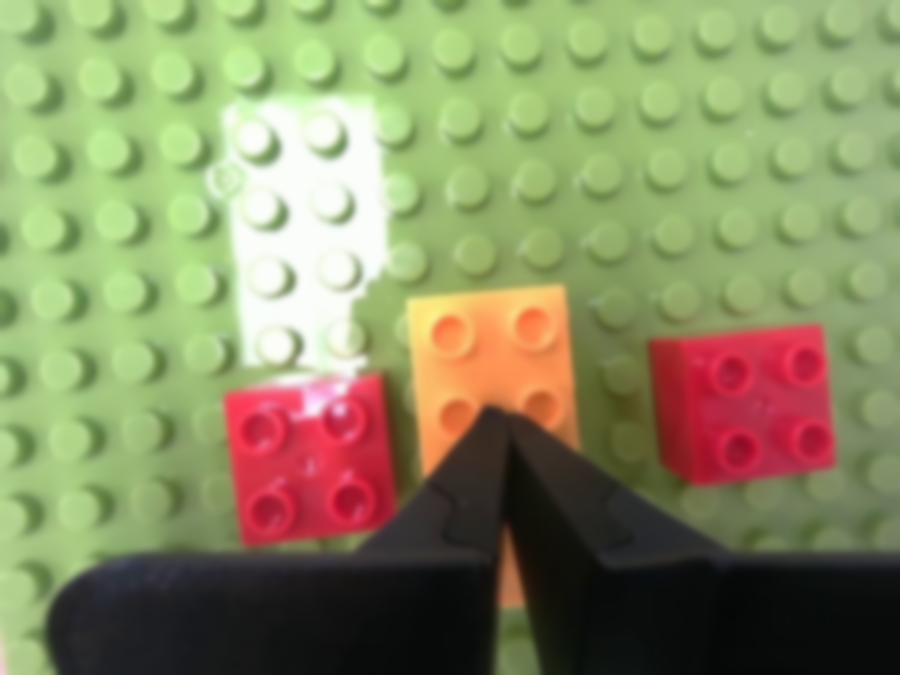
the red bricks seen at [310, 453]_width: 1 inch.
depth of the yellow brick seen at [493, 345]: 4 inches.
